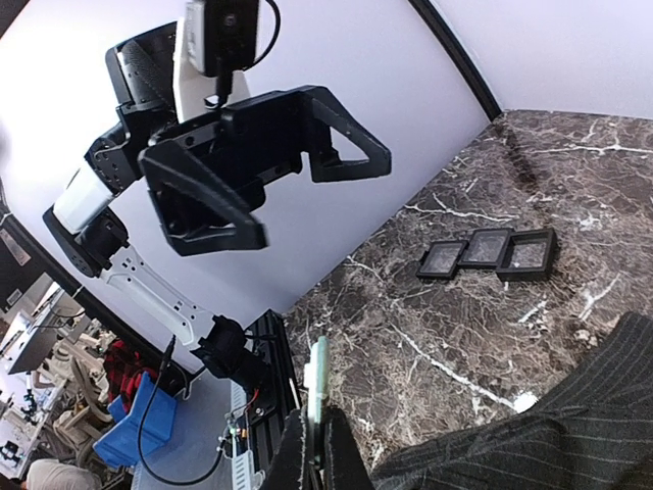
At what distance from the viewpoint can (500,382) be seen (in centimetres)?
30.7

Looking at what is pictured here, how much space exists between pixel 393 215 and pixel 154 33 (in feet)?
1.945

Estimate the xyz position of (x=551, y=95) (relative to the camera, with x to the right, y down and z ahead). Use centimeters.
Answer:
(45.5, -29.1, 53.0)

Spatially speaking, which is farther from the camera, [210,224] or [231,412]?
[231,412]

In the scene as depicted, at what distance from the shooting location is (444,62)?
67.6cm

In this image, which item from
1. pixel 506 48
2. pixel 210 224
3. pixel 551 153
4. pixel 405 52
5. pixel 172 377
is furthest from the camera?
pixel 172 377

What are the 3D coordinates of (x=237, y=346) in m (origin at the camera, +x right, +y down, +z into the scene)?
(-0.130, 0.164, 0.543)

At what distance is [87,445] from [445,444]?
281.8cm

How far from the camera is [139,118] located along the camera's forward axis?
261mm

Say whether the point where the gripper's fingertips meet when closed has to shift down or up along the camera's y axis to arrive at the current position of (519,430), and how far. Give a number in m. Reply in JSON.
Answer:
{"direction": "down", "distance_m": 0.060}

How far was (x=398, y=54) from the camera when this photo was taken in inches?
25.74

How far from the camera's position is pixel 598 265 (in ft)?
0.993

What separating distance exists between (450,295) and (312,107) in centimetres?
34.2

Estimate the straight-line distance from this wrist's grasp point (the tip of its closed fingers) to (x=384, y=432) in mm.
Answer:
325

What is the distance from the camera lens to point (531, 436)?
15.6cm

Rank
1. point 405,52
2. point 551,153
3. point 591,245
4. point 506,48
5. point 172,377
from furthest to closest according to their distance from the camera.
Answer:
point 172,377 → point 405,52 → point 506,48 → point 551,153 → point 591,245

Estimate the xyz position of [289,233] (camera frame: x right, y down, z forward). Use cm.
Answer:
(-5.8, -2.6, 72.8)

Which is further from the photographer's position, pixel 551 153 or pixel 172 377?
pixel 172 377

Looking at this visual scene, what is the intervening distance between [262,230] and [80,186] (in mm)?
340

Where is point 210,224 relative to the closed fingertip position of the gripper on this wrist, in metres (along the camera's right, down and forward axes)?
(-0.062, -0.064, 0.101)

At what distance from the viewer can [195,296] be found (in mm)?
738

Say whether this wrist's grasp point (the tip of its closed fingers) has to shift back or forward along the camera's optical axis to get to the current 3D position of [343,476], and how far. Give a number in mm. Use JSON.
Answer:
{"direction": "back", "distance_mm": 33}

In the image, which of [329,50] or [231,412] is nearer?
[231,412]

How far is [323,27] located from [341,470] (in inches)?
28.82

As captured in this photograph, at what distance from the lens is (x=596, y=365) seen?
0.775 feet

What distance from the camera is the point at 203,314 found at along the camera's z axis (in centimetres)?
51.9

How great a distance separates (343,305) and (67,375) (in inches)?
112.57
